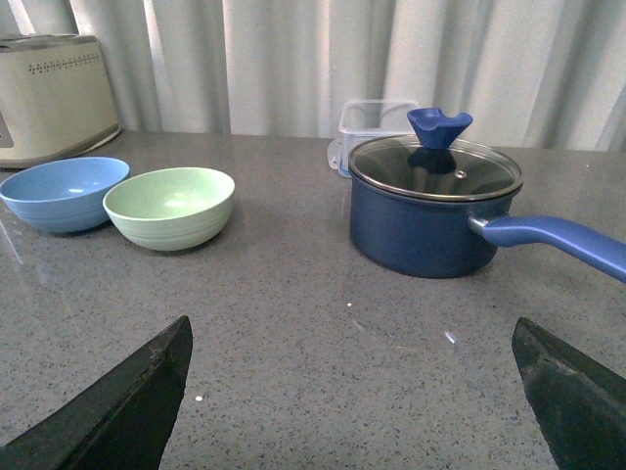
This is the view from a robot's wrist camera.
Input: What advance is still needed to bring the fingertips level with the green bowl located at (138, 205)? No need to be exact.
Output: 33 centimetres.
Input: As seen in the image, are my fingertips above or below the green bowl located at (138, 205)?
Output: Below.
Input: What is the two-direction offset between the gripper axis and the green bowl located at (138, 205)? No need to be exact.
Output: Left: 21 centimetres / down: 12 centimetres.
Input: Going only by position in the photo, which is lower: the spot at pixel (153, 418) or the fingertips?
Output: The spot at pixel (153, 418).
